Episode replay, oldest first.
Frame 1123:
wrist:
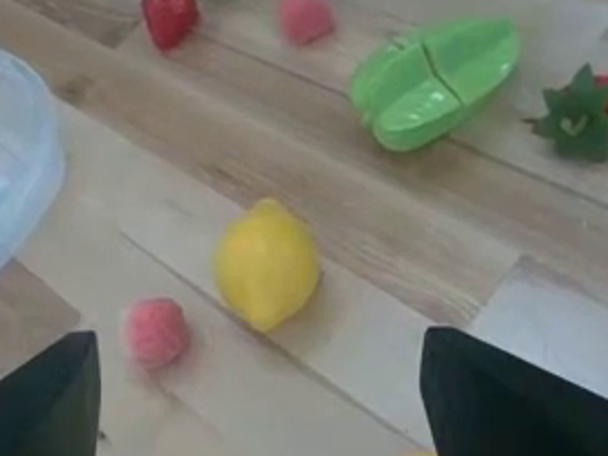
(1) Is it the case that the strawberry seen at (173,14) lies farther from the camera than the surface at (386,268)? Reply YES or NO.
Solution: YES
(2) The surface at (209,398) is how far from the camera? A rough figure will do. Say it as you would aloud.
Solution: Thirty centimetres
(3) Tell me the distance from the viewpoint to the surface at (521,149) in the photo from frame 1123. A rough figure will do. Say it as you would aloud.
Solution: Thirty-three centimetres
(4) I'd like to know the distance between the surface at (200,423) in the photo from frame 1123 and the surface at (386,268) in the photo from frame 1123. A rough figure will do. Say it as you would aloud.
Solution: Ten centimetres
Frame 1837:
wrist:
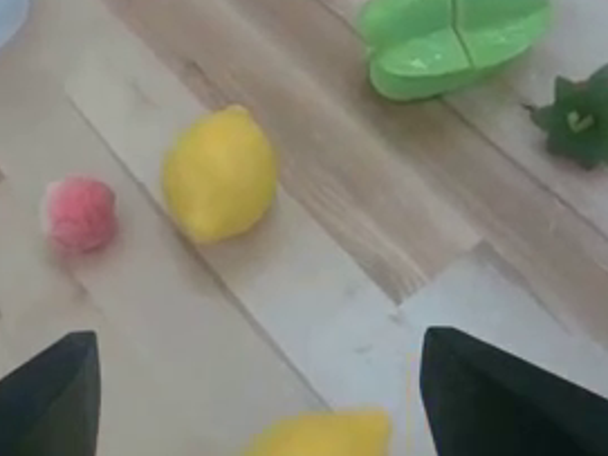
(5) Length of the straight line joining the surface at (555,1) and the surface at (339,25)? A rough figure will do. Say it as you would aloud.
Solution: Ten centimetres
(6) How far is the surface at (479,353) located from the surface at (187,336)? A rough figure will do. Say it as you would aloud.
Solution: Eighteen centimetres
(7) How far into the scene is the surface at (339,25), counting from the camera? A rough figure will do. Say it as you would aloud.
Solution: Thirty-four centimetres
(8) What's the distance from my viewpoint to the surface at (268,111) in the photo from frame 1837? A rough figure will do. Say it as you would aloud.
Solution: Thirty-two centimetres
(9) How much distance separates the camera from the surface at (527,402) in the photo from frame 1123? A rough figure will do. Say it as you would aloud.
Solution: Eight centimetres
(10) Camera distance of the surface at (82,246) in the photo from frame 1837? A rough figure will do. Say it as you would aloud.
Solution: Twenty-seven centimetres
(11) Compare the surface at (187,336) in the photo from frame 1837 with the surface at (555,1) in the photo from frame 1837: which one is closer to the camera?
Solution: The surface at (187,336) in the photo from frame 1837
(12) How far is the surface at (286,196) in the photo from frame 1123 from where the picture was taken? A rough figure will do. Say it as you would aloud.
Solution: Thirty-five centimetres
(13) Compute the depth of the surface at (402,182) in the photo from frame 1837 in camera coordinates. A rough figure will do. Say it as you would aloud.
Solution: Thirty centimetres
